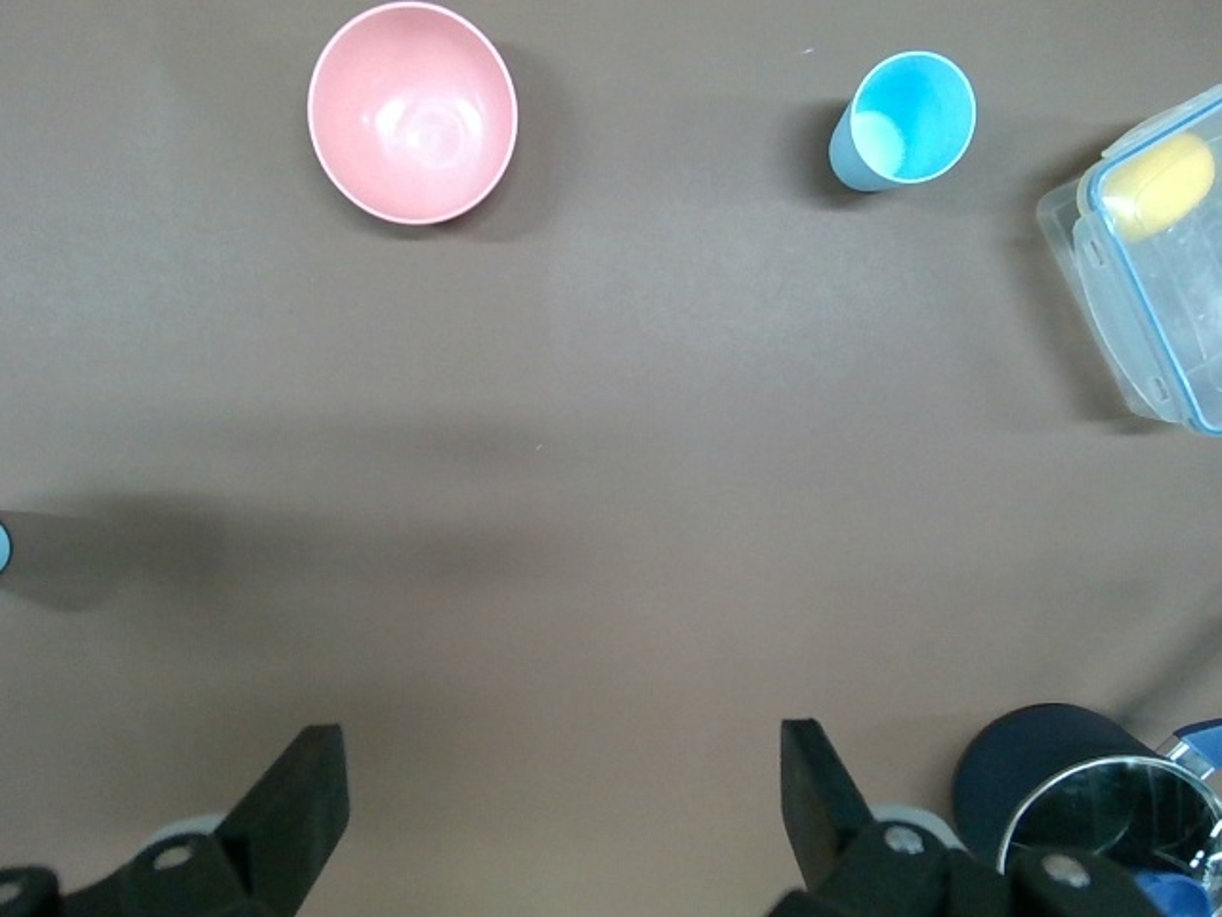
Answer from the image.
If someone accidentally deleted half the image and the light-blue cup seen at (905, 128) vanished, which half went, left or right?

Right

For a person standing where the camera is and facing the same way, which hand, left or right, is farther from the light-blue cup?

Left

